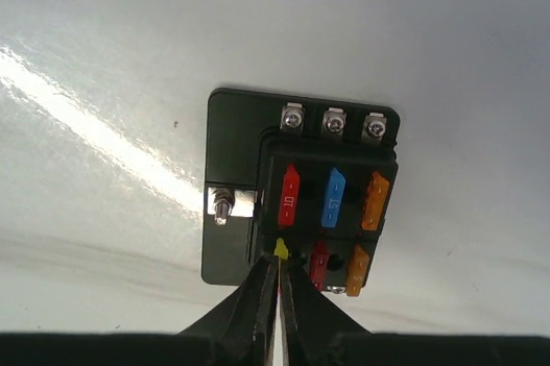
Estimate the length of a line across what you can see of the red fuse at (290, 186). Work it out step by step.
True size ≈ 2.1 cm
Opposite edges: (285, 225), (293, 166)
Size in pixels = √((293 - 285)² + (225 - 166)²) = 60 px
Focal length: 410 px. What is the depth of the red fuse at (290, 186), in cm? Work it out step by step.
Distance from the camera = focal length · true size / size in pixels = 410 · 2.1 / 60 = 14.3 cm
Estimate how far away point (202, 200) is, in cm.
16.8
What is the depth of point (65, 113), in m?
0.147
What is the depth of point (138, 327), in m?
0.202
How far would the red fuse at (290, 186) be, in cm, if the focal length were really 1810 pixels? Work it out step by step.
Distance from the camera = focal length · true size / size in pixels = 1810 · 2.1 / 60 = 63.4 cm
